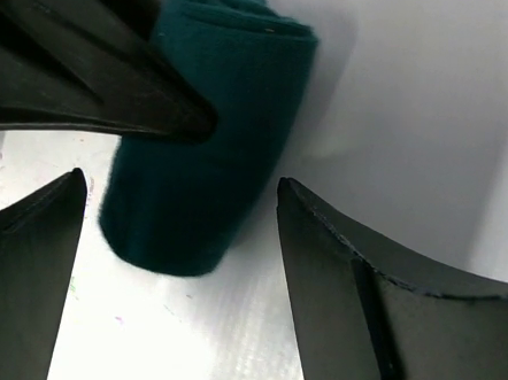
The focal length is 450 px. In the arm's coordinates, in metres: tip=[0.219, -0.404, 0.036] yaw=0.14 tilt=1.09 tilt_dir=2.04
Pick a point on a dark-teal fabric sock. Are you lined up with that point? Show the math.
Dark-teal fabric sock: at (178, 201)
Going straight down, the gripper lands at: (180, 186)
Offset right in the image ≈ 0.003 m
Offset up in the image ≈ -0.005 m
Image right, in the arm's axes = (cos(yaw), sin(yaw)) = (cos(0.14), sin(0.14)) = (0.990, 0.140)
Image up, in the arm's axes = (-sin(yaw), cos(yaw)) = (-0.140, 0.990)
Move = offset right × image right + offset up × image up = 0.003 × (0.990, 0.140) + (-0.005) × (-0.140, 0.990) = (0.004, -0.005) m
Goal = tip + move = (0.219, -0.404) + (0.004, -0.005) = (0.223, -0.409) m
Length of the move = √(0.004² + (-0.005)²) = 0.006 m
Lined up (within 0.02 m)? 0.006 < 0.02, so yes
